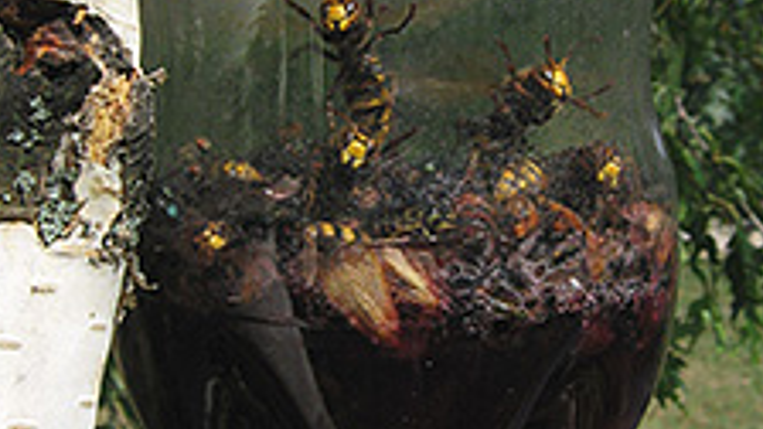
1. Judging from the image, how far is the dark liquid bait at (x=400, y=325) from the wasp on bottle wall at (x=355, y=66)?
The distance is about 4.9 cm.
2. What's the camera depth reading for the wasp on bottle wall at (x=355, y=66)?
It's 46.8 cm away.
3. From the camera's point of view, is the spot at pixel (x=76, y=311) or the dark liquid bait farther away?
The dark liquid bait is deeper.
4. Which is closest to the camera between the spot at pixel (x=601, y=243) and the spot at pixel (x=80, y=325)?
The spot at pixel (x=80, y=325), by the look of it.
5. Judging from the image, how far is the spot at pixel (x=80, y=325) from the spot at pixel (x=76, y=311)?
Best guess: 0.2 cm.
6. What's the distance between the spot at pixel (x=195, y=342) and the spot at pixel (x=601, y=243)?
About 7.6 cm.
